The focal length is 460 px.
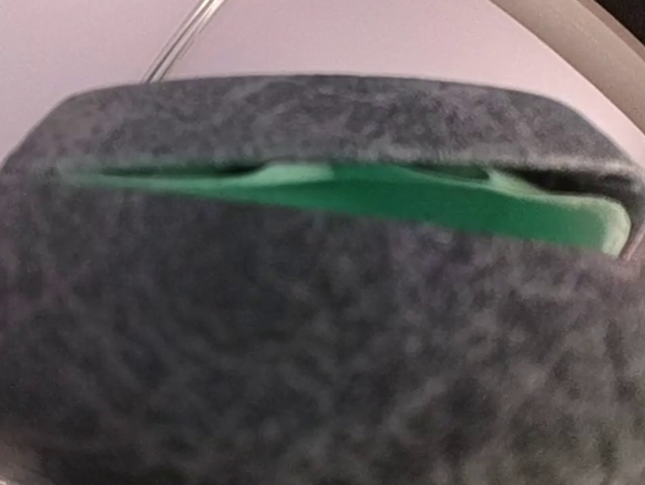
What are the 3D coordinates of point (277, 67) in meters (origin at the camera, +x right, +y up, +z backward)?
(-0.082, 0.339, -0.849)

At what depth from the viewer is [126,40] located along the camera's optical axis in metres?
0.725

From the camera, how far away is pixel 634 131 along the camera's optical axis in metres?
0.776

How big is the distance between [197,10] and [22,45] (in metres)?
0.401

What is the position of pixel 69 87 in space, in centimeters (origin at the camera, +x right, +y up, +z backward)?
(-42.7, 27.0, -68.1)

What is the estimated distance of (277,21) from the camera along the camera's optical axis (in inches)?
33.25

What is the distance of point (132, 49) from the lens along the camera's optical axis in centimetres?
75.9

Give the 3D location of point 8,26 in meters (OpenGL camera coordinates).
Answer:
(-0.418, 0.300, -0.481)

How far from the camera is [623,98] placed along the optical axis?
2.174 meters

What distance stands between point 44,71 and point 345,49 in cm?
54.1

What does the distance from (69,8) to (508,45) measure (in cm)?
77.6

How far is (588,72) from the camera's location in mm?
2198

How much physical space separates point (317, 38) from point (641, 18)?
7.182 feet

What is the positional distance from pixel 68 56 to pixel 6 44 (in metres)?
0.135

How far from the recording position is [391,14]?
82.3cm

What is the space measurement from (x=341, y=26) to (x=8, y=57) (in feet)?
1.952

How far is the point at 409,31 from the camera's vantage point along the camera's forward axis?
821 millimetres

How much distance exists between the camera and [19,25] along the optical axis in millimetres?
497
